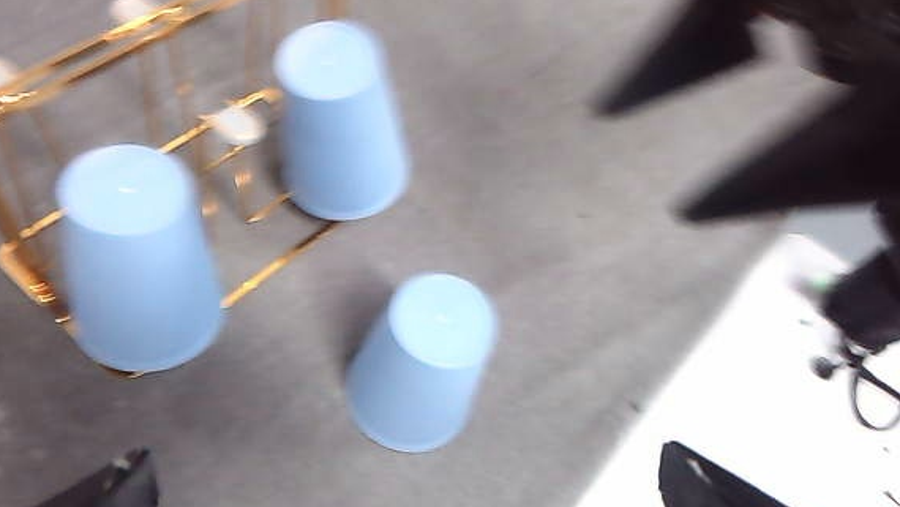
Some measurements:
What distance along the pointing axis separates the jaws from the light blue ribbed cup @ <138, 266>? about 221 millimetres
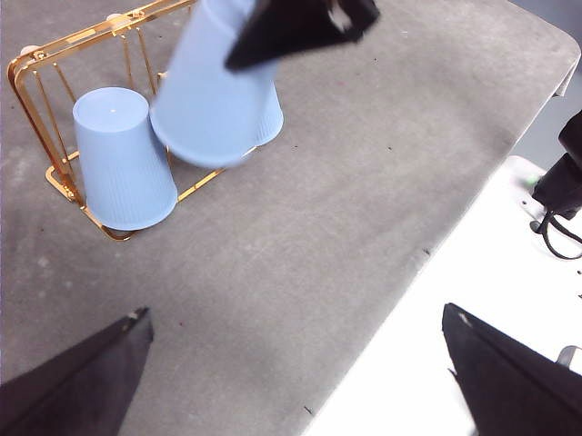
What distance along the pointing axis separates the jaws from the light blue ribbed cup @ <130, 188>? about 236 millimetres
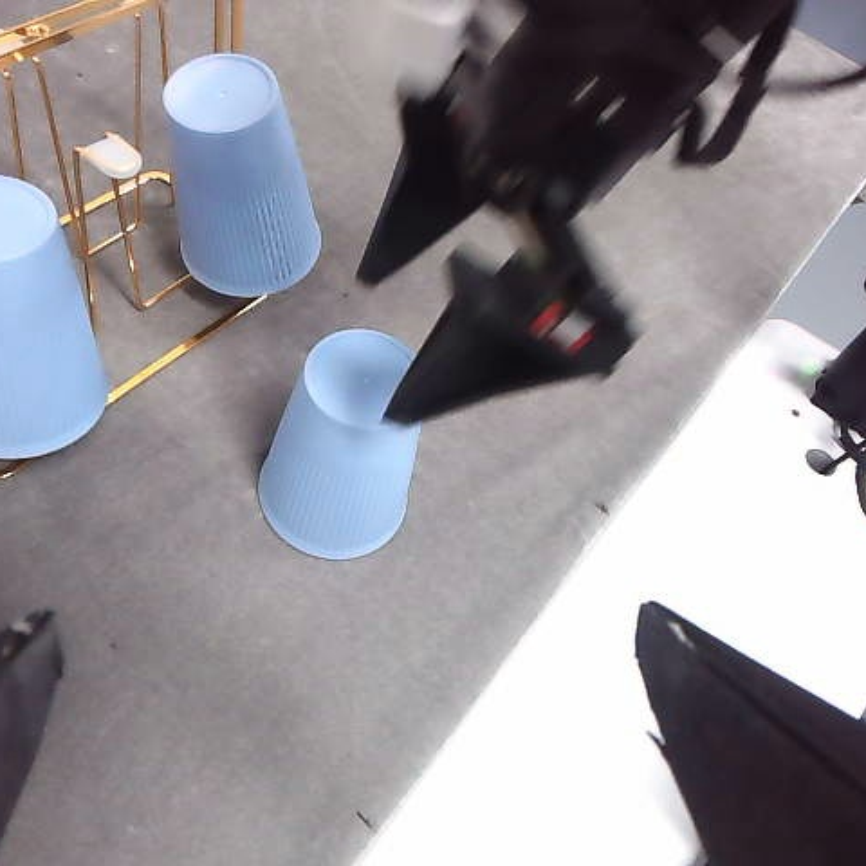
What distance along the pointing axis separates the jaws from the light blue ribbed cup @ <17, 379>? about 238 millimetres
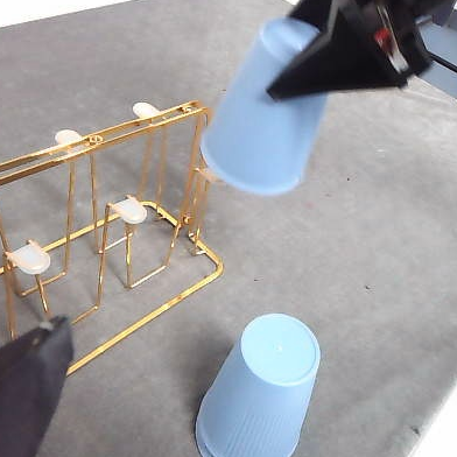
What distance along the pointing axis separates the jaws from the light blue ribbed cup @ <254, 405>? about 187 millimetres
